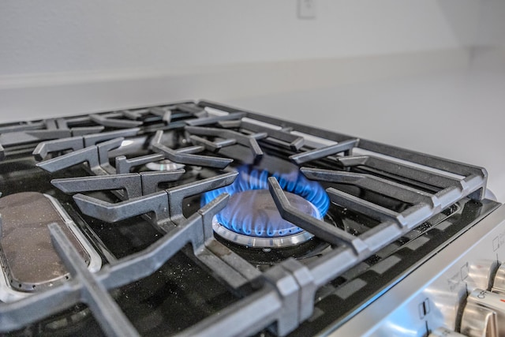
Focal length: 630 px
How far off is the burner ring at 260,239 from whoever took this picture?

0.581 m

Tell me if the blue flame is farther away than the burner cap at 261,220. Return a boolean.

true

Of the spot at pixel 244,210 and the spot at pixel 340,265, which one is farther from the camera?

the spot at pixel 244,210

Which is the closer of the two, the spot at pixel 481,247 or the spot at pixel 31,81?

the spot at pixel 481,247

